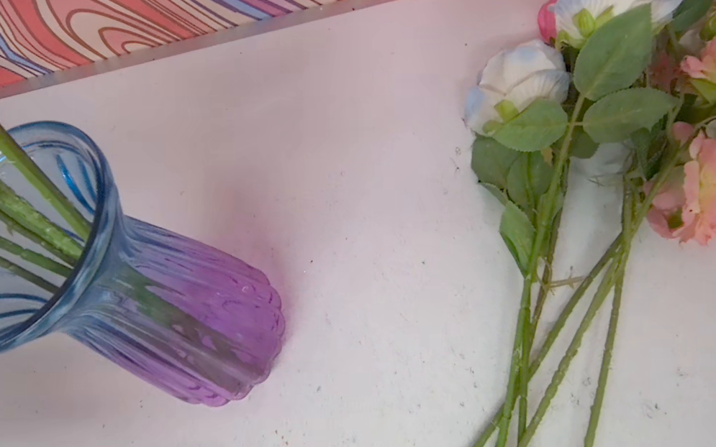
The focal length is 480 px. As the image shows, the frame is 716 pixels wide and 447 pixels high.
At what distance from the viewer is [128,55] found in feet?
1.898

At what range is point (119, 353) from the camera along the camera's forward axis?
0.264 m

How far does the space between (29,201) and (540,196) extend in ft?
1.043

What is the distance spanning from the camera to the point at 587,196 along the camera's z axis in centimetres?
37.9

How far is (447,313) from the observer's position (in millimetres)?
368

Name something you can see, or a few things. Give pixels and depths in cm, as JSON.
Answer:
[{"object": "loose roses", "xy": [615, 96], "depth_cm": 33.3}]

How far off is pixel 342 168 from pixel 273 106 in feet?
0.344

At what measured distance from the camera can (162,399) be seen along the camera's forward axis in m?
0.391

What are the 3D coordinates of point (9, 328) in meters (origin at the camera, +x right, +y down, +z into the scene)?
(-0.140, 0.040, 0.190)

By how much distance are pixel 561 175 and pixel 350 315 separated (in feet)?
0.613

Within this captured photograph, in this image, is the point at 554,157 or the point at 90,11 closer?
the point at 554,157

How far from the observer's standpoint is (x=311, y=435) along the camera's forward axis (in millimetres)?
355

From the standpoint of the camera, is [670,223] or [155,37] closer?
[670,223]

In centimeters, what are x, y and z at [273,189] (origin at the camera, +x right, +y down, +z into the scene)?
(-7.9, -2.9, 44.4)

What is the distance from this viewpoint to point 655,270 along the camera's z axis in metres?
0.348

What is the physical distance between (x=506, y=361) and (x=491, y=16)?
0.300m

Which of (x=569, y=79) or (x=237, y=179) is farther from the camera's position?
(x=237, y=179)

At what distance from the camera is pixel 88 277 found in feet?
0.618
